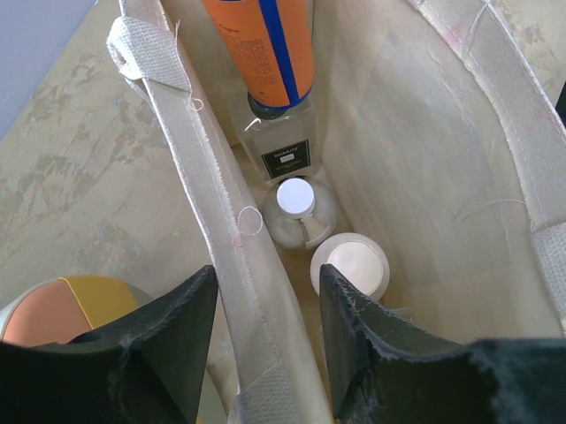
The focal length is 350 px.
Who's closer to the camera, the point at (x=296, y=212) or the point at (x=441, y=128)?
Answer:
the point at (x=441, y=128)
Does the point at (x=437, y=255) appear closer to the camera than the point at (x=12, y=119) in this picture? Return a boolean.
Answer:
true
which is deeper the point at (x=546, y=170) or the point at (x=15, y=78)
Answer:
the point at (x=15, y=78)
